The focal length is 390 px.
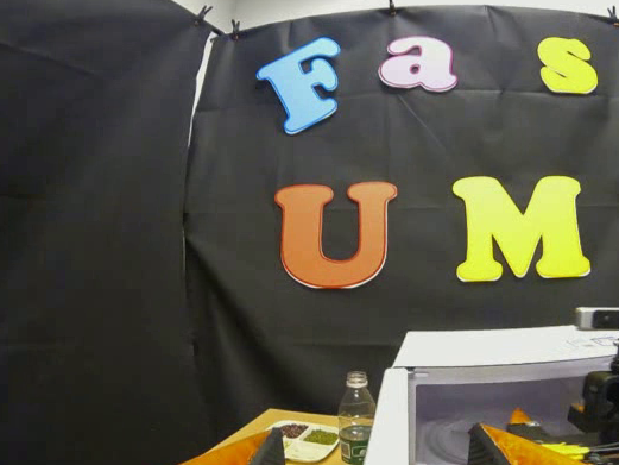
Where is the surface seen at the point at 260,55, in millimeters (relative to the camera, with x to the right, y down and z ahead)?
(-180, -639, 1092)

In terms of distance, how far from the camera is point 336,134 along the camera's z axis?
38.78 inches

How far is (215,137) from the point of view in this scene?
102.3cm

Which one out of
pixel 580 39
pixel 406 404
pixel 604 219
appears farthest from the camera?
pixel 580 39

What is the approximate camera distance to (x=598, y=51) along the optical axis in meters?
0.802

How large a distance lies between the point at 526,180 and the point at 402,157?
0.324 meters

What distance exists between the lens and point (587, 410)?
0.247 meters

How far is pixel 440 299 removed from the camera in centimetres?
82.3

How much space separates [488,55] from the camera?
3.011ft

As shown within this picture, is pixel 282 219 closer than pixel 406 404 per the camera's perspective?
No

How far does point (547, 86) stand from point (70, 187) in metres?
1.238

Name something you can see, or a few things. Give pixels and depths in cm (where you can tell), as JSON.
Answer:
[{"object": "divided dish", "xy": [305, 442], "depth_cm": 58.9}, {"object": "water bottle", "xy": [355, 415]}, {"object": "white microwave", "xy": [506, 356], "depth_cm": 40.8}]

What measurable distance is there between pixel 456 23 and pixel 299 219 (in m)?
0.852

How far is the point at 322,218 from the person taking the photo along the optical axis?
93.3cm

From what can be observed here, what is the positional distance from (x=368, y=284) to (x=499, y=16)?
1.044 meters

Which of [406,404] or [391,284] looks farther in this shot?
[391,284]

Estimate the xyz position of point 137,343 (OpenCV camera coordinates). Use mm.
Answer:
(-417, 277, 797)

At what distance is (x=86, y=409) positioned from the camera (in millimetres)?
656
